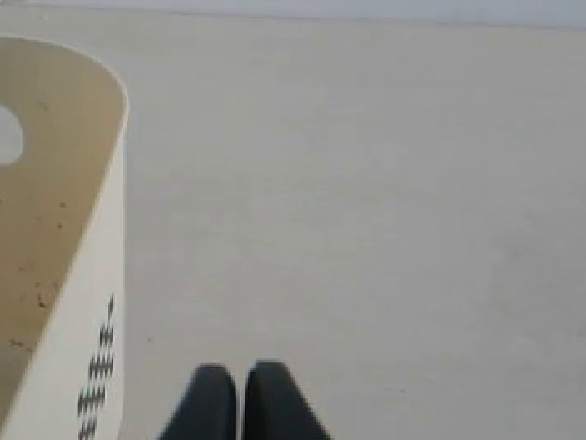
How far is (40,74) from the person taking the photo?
283 mm

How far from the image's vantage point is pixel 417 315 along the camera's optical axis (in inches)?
15.55

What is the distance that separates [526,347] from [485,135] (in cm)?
18.8

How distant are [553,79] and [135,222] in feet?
1.086

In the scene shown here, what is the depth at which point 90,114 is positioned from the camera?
0.277 metres

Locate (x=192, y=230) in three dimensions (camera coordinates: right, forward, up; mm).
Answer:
(-54, 435, -6)

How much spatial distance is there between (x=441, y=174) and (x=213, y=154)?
0.137 m

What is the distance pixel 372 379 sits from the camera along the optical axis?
0.361 m

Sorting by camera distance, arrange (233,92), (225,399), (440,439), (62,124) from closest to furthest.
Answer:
(225,399) → (62,124) → (440,439) → (233,92)

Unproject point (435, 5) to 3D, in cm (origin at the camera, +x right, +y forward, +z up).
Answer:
(11.3, 65.8, 17.0)

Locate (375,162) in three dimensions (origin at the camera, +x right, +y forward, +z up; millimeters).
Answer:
(50, 500, 35)

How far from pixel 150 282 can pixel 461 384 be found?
15.3 centimetres

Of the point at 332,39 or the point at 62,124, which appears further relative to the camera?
the point at 332,39

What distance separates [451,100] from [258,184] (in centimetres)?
16.9

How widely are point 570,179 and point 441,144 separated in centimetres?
7.7

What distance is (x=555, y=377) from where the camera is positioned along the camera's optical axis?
36.8 centimetres

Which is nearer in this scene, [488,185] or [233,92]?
[488,185]

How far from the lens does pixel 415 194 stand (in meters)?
0.475

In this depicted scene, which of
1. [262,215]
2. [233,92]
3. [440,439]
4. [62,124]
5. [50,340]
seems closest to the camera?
[50,340]

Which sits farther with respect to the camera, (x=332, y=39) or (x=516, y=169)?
(x=332, y=39)

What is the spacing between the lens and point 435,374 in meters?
0.366

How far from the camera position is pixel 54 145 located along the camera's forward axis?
11.71 inches

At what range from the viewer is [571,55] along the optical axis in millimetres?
634
